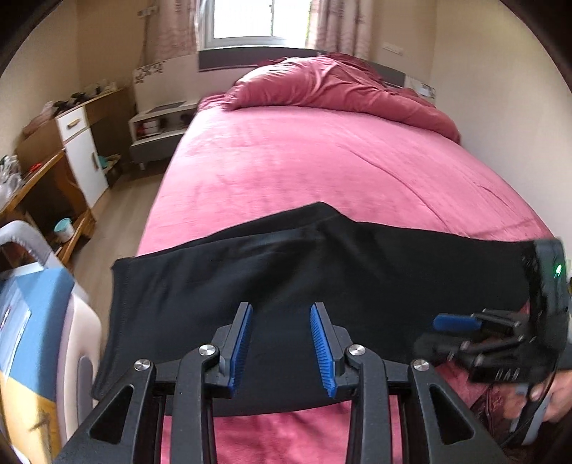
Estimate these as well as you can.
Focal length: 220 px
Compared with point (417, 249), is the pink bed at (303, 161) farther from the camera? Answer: yes
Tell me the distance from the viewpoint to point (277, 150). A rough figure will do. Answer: 50 cm
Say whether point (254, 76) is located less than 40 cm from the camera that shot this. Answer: no
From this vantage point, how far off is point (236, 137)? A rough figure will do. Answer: 58 cm
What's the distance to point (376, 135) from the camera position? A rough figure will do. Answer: 69 cm
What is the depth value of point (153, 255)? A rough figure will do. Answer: 25 cm
